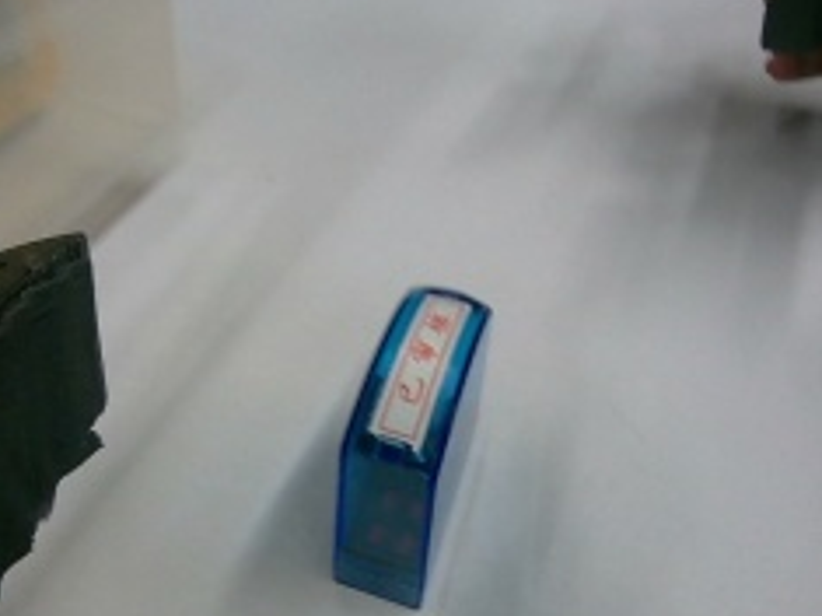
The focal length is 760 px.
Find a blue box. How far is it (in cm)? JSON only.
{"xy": [404, 449], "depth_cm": 14.0}
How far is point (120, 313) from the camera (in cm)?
23.3
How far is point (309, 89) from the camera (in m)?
0.34
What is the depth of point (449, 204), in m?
0.28
